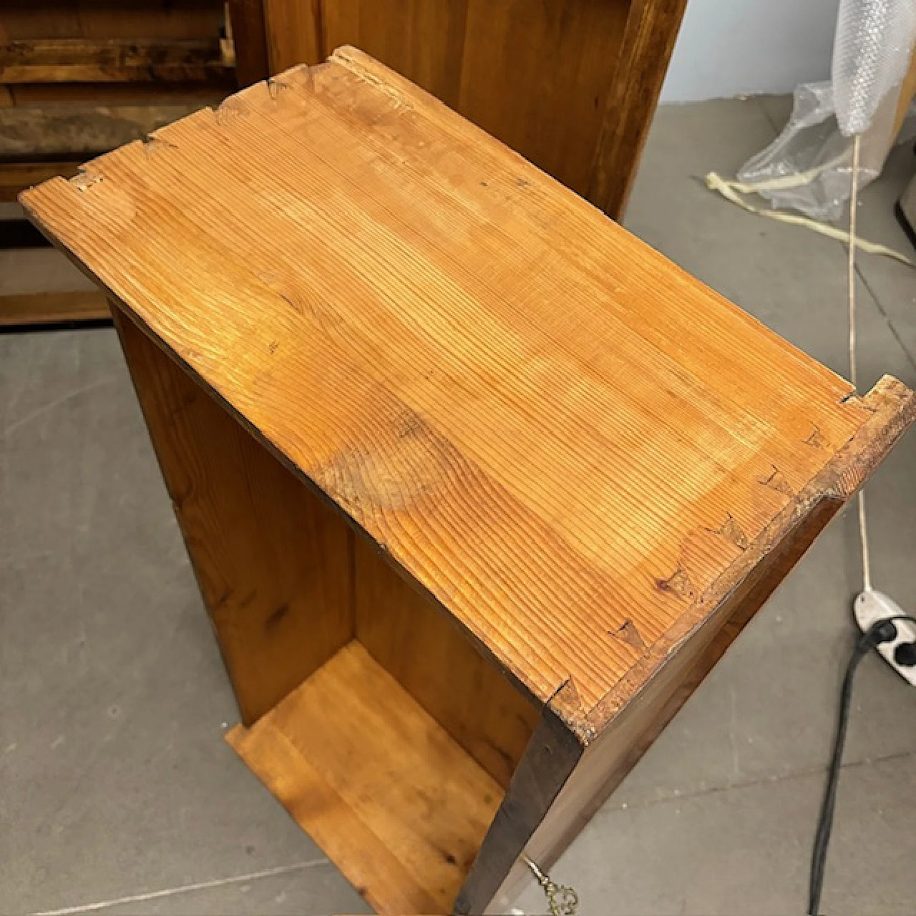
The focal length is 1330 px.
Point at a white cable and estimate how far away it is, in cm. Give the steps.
Location: (854, 343)
Edge pixels: (854, 137), (864, 588)
Size in pixels = √((864 - 854)² + (588 - 137)²) = 451 px
Real size ≈ 75.0 cm
Depth = focal length · real size / size in pixels = 1330 · 75.0 / 451 = 221.2 cm
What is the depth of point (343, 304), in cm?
118.8
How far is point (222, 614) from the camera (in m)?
1.539
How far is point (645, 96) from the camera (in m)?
1.498
